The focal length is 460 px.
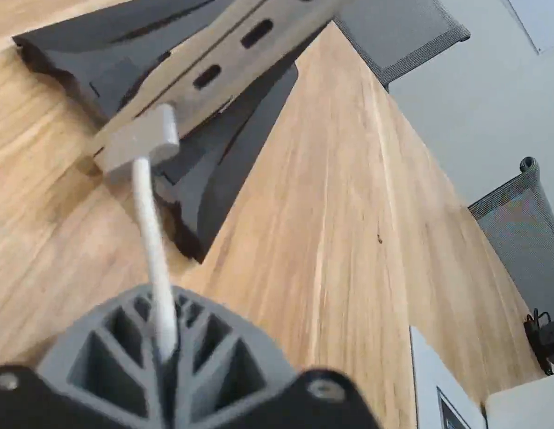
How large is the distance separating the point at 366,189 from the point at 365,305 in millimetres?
128

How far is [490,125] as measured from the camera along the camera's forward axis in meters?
2.438

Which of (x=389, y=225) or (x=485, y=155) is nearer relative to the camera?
(x=389, y=225)

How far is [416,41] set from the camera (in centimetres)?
124.6

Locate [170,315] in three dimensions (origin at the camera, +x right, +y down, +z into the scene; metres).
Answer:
(-0.021, 0.021, 0.093)

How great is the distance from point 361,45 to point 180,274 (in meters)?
1.350

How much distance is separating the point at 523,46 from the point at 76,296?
2.592 m

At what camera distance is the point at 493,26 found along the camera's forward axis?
2.202 metres

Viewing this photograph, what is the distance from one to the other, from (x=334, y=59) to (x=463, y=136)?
7.110ft

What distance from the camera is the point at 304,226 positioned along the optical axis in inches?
9.79

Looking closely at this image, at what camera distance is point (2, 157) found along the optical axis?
109 millimetres

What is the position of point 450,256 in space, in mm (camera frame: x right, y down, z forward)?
(187, 46, 523)

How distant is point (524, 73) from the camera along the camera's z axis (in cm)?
228.6

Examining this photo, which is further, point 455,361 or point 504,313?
point 504,313

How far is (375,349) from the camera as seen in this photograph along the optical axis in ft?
0.834

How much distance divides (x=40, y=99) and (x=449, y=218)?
1.894 feet

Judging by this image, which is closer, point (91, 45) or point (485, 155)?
point (91, 45)

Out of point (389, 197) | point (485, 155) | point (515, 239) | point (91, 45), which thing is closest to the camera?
point (91, 45)

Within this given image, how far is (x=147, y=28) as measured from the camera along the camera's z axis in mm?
187

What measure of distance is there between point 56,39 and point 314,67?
0.325 m

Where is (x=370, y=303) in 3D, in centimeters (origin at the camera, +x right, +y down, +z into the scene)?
(5.4, 5.1, 27.6)

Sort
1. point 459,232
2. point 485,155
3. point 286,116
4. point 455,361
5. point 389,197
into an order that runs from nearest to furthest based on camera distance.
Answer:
point 286,116 → point 455,361 → point 389,197 → point 459,232 → point 485,155

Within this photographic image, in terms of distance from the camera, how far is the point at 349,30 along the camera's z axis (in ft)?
4.462
